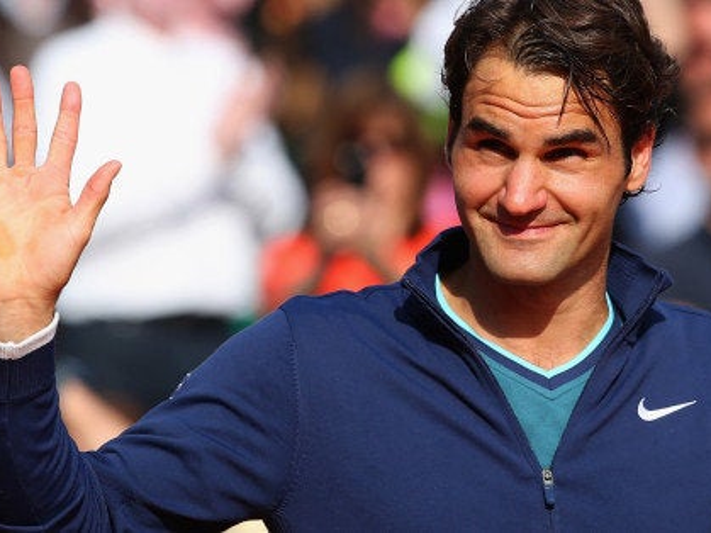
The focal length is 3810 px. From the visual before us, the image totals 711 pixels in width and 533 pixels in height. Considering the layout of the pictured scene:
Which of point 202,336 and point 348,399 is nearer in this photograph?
point 348,399

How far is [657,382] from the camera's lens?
21.2ft

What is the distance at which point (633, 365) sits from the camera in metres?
6.48

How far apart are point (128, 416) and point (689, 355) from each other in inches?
227

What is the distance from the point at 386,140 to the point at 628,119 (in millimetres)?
6222

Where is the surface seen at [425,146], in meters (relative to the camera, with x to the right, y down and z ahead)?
(0.24, -0.41, 12.94)

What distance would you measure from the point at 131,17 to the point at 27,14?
0.36m

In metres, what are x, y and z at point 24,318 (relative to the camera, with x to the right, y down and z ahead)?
(-0.47, 0.07, 5.40)

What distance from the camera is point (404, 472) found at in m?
6.03

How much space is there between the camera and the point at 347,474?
19.7 feet

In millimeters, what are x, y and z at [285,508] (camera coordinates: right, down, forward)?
(-110, 383, 6024)

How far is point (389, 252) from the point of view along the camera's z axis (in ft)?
41.7

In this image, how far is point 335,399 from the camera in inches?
240

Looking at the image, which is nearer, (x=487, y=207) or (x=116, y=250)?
(x=487, y=207)

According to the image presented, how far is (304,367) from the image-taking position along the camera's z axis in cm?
613

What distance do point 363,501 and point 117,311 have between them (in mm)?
6657

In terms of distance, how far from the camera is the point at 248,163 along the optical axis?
13.5 metres

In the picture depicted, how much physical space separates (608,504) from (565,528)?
114 millimetres

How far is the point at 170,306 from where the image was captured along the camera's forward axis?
42.1ft

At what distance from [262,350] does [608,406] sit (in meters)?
0.60

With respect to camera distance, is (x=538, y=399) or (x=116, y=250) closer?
(x=538, y=399)
